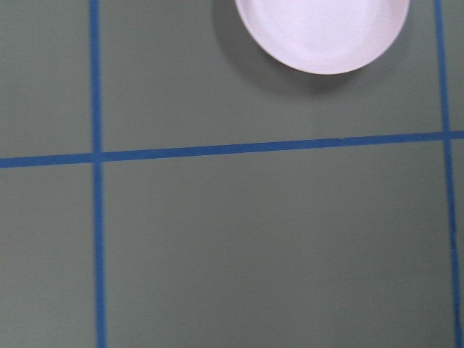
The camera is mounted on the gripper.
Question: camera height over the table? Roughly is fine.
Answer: About 37 cm.

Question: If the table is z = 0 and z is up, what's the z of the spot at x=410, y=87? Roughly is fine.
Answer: About 0 cm.

